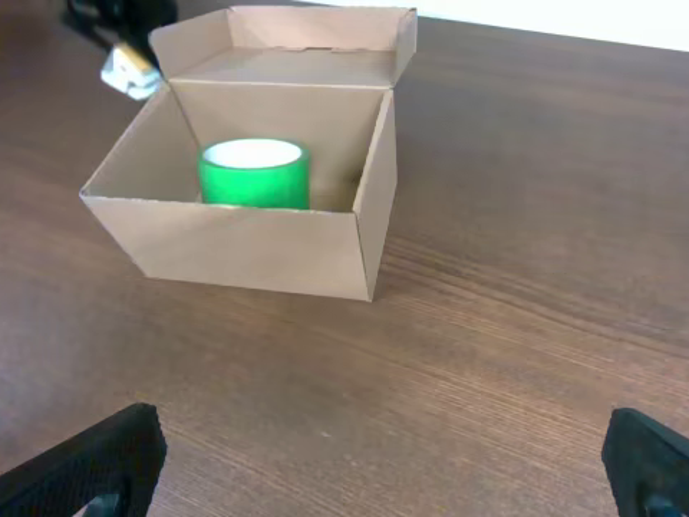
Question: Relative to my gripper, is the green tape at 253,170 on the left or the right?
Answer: left

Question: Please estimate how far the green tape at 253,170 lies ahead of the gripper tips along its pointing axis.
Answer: 0.263m

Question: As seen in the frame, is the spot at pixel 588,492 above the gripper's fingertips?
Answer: no

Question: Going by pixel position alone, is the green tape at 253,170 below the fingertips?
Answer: no

